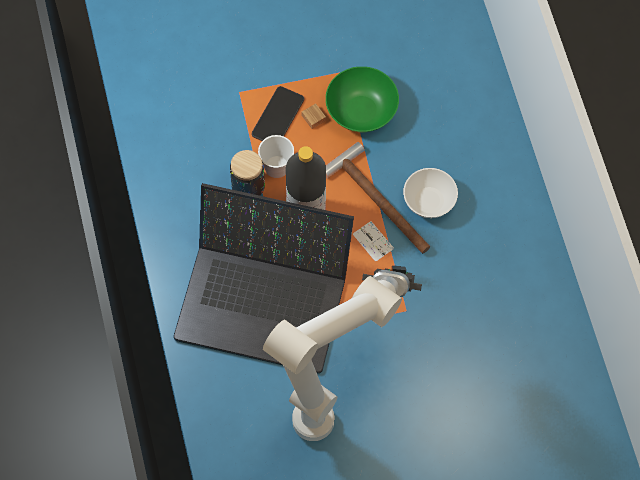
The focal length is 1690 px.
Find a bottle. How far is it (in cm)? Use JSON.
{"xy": [306, 179], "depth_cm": 362.8}
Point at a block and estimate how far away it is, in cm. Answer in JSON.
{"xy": [313, 116], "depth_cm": 394.6}
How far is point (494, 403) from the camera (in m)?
3.69
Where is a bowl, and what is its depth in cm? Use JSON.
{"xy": [430, 192], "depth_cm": 389.0}
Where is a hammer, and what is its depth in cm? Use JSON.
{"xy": [374, 193], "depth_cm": 386.4}
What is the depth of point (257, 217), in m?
3.70
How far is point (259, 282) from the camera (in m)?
3.79
